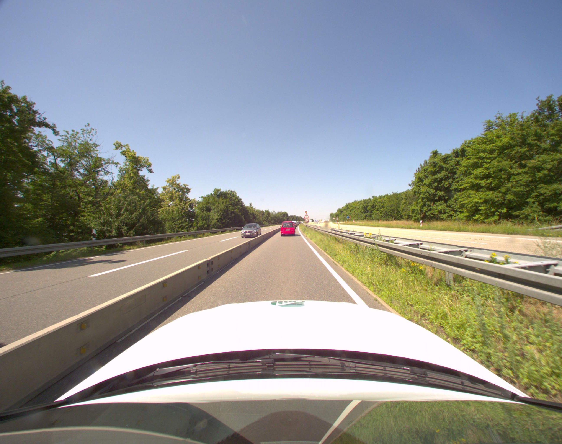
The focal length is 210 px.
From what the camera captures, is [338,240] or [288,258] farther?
[338,240]

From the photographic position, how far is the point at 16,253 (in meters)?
2.86

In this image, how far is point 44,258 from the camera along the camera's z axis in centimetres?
316

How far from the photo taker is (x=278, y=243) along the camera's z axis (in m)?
15.4

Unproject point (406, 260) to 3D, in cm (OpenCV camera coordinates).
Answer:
(297, 97, 513)

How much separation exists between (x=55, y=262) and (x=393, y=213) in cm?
7652

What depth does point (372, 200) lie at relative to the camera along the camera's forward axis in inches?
3126

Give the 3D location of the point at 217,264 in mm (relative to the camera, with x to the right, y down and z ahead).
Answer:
(-2085, 1347, 6503)

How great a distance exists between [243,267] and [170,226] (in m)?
24.1

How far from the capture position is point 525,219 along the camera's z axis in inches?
676

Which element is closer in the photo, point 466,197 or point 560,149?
point 560,149

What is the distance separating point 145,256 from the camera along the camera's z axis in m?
10.2

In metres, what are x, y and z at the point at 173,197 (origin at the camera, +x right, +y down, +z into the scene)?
(-16.27, -3.29, 30.60)

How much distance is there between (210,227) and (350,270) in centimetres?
3022

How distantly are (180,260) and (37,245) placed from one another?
5.86 m

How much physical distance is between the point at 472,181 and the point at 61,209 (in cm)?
4156

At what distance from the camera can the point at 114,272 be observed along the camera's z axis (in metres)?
6.83

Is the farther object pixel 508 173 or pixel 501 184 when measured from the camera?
pixel 501 184

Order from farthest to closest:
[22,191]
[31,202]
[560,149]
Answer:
[560,149] > [31,202] > [22,191]

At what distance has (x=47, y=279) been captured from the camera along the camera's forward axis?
3062mm

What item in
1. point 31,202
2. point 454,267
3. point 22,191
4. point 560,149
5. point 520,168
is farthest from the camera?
point 520,168

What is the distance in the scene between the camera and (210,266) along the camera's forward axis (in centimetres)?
609

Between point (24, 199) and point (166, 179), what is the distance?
20.3 m
